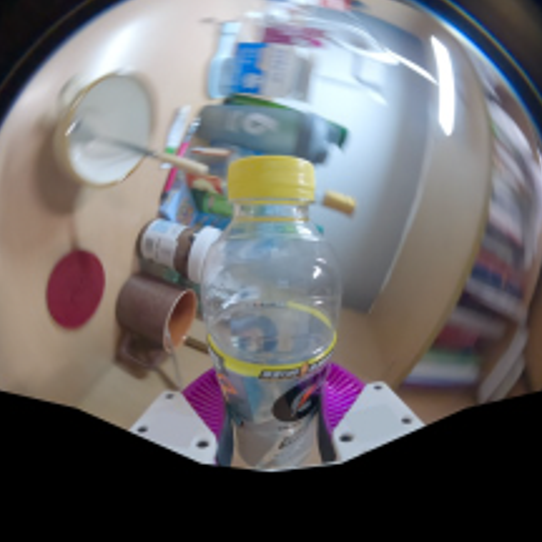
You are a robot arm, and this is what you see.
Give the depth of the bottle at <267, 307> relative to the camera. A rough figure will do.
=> About 3in.
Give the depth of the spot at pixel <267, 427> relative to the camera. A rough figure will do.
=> About 3in.
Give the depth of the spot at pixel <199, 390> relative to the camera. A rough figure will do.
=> About 4in.
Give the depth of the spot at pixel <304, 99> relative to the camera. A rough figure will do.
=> About 13in.
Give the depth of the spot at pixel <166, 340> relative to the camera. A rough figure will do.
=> About 11in.
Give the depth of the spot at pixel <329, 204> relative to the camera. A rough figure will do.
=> About 12in.
